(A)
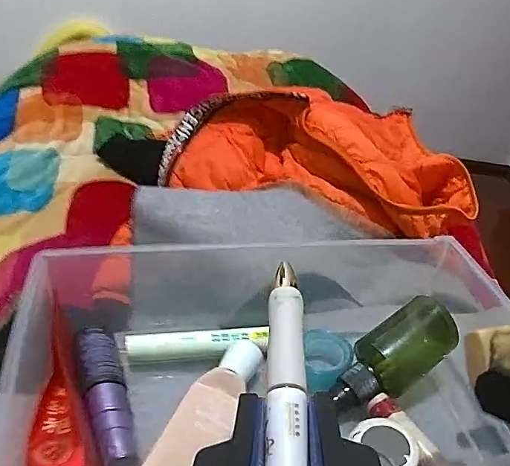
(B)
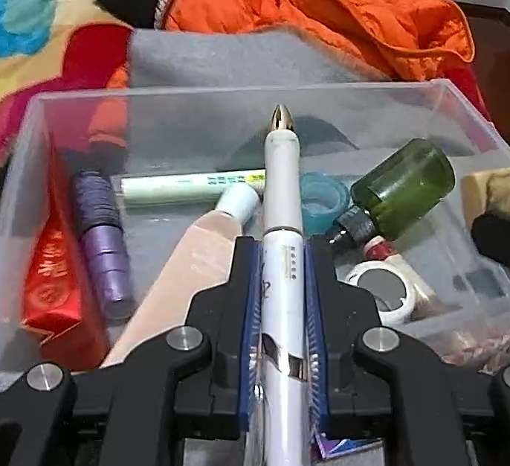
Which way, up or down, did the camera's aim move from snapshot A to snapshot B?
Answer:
down
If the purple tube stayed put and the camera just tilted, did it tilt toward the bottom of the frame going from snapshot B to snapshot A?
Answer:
no
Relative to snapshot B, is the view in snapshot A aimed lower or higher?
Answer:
higher
